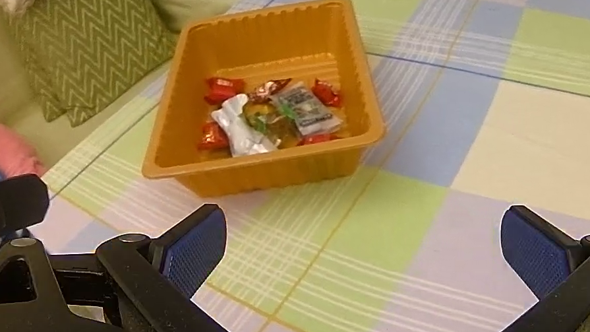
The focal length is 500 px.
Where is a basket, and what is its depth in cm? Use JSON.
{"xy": [308, 40], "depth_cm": 61.8}
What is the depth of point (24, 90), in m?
1.136
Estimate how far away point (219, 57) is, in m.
0.615
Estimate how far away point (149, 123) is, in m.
0.552
